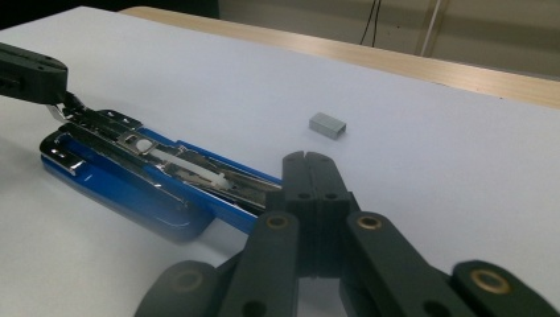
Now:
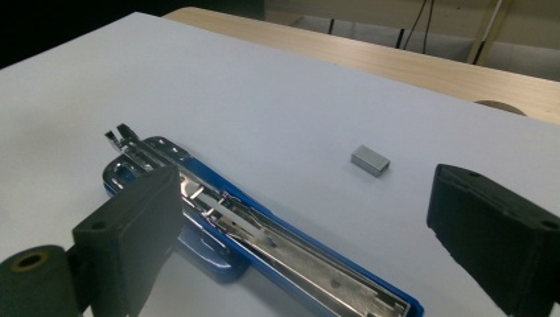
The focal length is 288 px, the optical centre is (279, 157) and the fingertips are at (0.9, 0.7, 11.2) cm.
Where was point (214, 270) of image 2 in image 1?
[169, 227]
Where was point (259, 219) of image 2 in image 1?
[219, 168]
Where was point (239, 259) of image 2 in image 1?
[200, 211]
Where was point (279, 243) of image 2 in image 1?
[241, 186]
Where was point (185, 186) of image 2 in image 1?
[137, 144]
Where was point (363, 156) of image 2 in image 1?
[320, 120]
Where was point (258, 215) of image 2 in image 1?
[218, 164]
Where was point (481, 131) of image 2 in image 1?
[425, 100]
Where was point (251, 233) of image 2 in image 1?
[211, 179]
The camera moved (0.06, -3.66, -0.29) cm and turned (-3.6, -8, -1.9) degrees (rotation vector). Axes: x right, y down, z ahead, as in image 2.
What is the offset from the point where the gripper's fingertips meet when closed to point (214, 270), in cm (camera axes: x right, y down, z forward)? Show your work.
In image 1: (169, 227)
Lens distortion: small
With the camera's turn undone = (169, 227) rotated by (3.6, 8, 1.9) degrees = (212, 203)
Parallax in y = 203 - 270 = -67 px
Pixels from centre = 203 - 157 = 46 px
Depth = (focal length * move down - pixels from centre * move ahead) / parallax = (288 * (-3.66) - 46 * (-0.29)) / (-67) = (-1054.08 - (-13.34)) / (-67) = -1040.74 / (-67) = 15.5 cm
Right of the camera = (x - centre x) * depth / focal length = (214 - 279) * 15.5 / 288 = -3.5 cm
Down from the camera = (y - centre y) * depth / focal length = (270 - 157) * 15.5 / 288 = 6.1 cm
From the fingertips = (right, down, depth) - fingertips = (-3.5, 6.1, 15.5) - (0.9, 0.7, 11.2) = (-4.4, 5.4, 4.3) cm
Is that point where the fingertips would close? no
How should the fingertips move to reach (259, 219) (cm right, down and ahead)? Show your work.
In image 1: (219, 168)
Lens distortion: small
With the camera's turn undone = (219, 168) rotated by (3.6, 8, 1.9) degrees = (260, 149)
Parallax in y = 149 - 219 = -70 px
Pixels from centre = 149 - 157 = -8 px
Depth = (focal length * move down - pixels from centre * move ahead) / parallax = (288 * (-3.66) - (-8) * (-0.29)) / (-70) = (-1054.08 - 2.32) / (-70) = -1056.4 / (-70) = 15.1 cm
Right of the camera = (x - centre x) * depth / focal length = (259 - 279) * 15.1 / 288 = -1.0 cm
Down from the camera = (y - centre y) * depth / focal length = (219 - 157) * 15.1 / 288 = 3.3 cm
From the fingertips = (right, down, depth) - fingertips = (-1.0, 3.3, 15.1) - (0.9, 0.7, 11.2) = (-1.9, 2.6, 3.9) cm
Is that point where the fingertips would close? no
